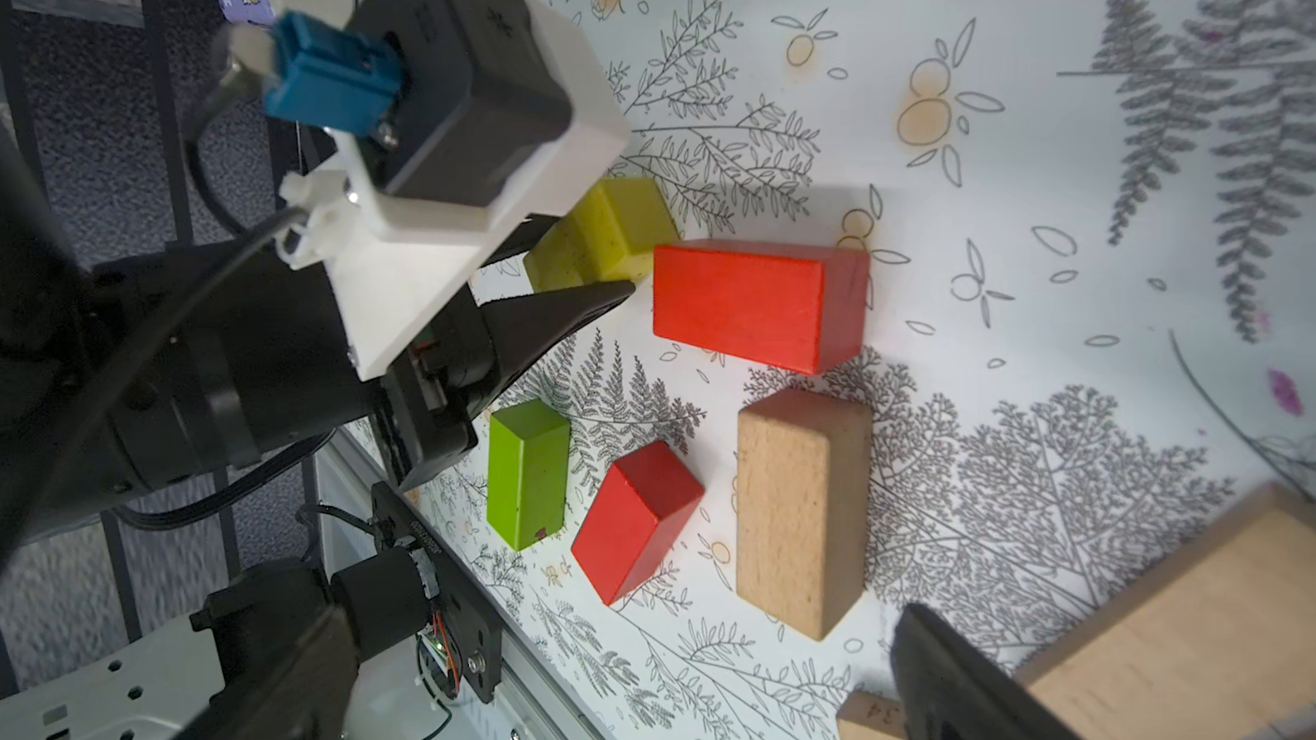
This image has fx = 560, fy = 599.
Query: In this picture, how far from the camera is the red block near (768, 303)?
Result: roughly 6.0 inches
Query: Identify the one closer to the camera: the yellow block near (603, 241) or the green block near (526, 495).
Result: the yellow block
